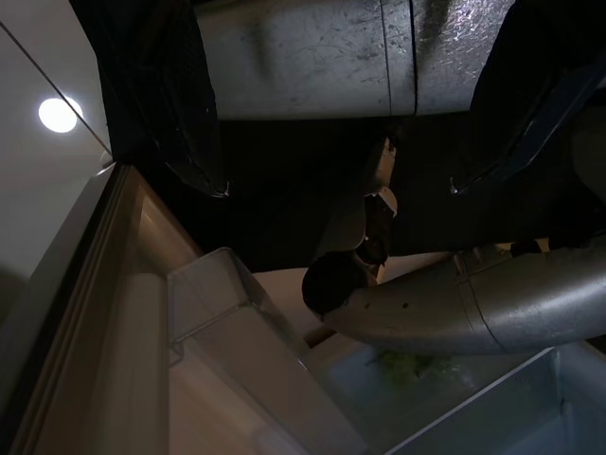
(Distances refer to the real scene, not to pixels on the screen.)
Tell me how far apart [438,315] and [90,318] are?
29.4 centimetres

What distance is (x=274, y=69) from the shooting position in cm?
18.8

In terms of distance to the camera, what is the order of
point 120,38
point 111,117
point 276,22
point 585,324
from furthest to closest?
point 111,117 > point 585,324 > point 276,22 > point 120,38

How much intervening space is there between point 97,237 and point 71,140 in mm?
344

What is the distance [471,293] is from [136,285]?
0.972ft

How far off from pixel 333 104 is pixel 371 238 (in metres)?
0.342

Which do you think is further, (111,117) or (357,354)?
(357,354)

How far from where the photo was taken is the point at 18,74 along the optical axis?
546 millimetres

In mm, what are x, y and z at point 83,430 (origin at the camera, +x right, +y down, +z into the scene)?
(-116, 103, 196)

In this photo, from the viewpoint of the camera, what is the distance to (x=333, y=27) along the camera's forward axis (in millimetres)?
162

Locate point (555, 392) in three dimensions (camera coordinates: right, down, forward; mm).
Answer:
(535, 337, 803)

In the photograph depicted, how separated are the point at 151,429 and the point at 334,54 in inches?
8.29

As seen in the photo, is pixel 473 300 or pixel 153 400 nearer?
pixel 153 400

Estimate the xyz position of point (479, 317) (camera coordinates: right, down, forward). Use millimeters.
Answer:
(155, 73, 334)

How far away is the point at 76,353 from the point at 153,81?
218 millimetres

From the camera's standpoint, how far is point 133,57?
2.54 inches

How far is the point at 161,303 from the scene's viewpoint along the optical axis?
11.71 inches

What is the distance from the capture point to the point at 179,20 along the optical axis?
6.7 cm

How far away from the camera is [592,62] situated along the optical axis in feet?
0.213

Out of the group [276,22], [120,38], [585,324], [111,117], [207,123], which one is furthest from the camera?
[111,117]

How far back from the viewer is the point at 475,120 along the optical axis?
0.098m

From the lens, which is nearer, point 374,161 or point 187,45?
point 187,45

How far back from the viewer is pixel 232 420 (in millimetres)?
427
